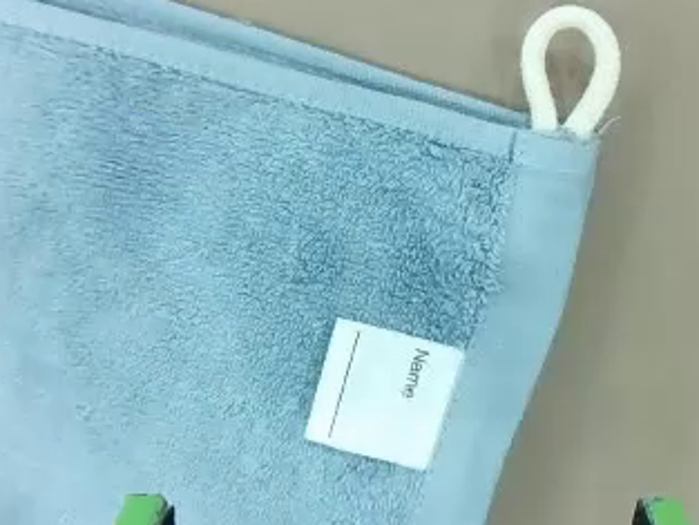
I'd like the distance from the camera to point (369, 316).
19.7 centimeters
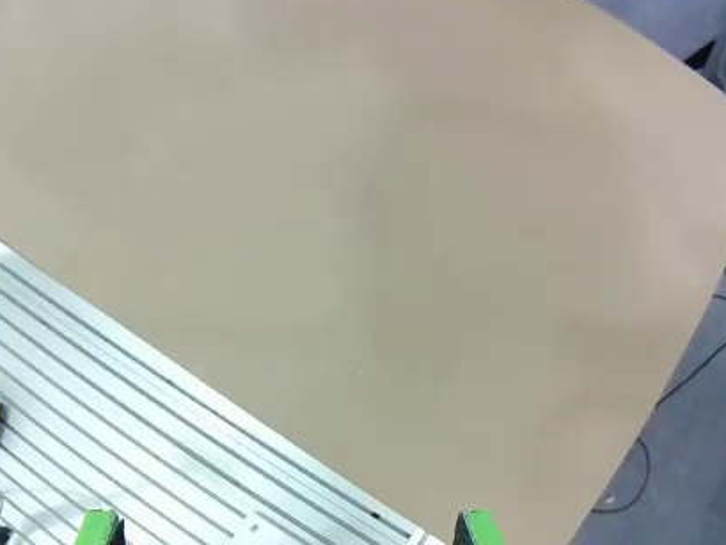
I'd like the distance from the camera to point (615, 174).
64.9 centimeters
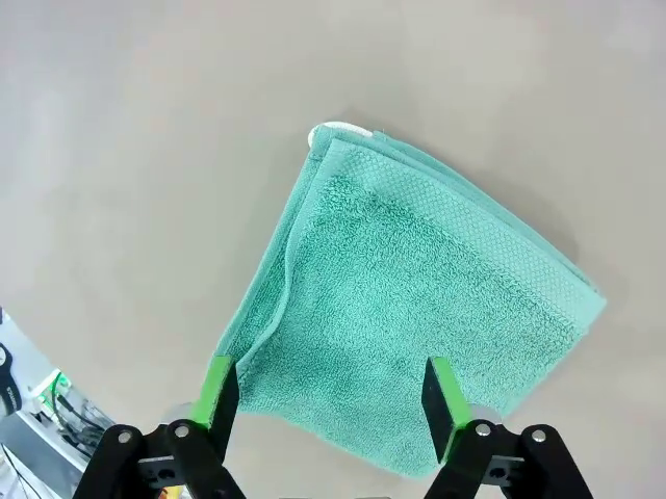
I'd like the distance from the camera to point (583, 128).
16.2 centimeters
